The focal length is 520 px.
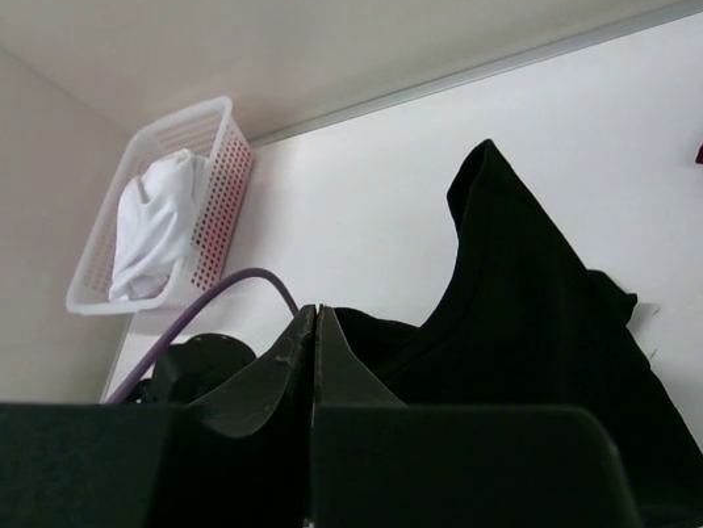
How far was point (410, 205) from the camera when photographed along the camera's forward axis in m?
0.62

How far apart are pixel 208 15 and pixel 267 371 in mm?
679

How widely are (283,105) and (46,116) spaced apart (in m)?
0.39

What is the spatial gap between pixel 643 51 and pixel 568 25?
10.0cm

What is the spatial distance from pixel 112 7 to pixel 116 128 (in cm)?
29.6

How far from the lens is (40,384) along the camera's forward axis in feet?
2.54

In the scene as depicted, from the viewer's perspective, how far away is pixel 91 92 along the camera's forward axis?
2.760 ft

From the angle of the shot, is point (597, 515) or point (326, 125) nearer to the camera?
point (597, 515)

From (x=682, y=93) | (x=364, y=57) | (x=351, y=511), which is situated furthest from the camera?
(x=364, y=57)

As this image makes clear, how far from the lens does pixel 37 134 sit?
2.632ft

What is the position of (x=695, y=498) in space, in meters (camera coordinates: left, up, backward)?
(-0.178, -0.121, -0.272)

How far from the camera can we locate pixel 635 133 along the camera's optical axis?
50.8 cm

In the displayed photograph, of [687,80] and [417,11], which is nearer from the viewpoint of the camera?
[687,80]

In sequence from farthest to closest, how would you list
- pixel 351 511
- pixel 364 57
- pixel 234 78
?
pixel 234 78 > pixel 364 57 > pixel 351 511

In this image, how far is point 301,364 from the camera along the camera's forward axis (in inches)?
4.00

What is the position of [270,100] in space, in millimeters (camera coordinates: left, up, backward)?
(129, 258, -804)

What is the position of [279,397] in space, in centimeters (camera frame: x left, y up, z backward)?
(1.2, -2.1, -8.3)

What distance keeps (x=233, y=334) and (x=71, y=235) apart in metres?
0.36

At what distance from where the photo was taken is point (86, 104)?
2.864 ft

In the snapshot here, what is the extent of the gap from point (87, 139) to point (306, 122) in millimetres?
392

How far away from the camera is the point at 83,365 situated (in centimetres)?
83.2

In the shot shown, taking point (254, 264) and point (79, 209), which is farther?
point (79, 209)

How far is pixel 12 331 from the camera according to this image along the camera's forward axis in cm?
75.0
